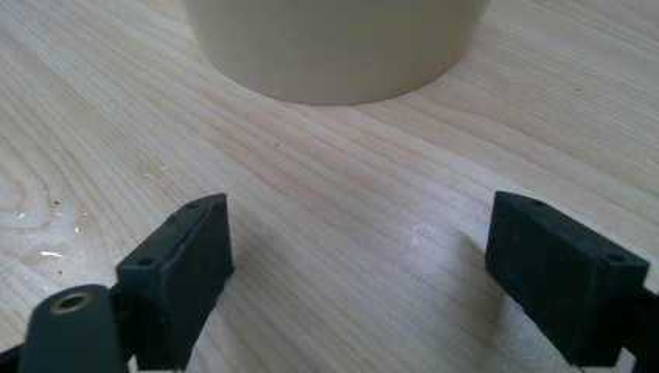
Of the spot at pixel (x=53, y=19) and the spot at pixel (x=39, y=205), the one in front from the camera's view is the spot at pixel (x=39, y=205).
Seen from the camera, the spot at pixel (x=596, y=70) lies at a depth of one hundred forty-three millimetres.
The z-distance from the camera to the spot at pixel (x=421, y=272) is one hundred two millimetres.
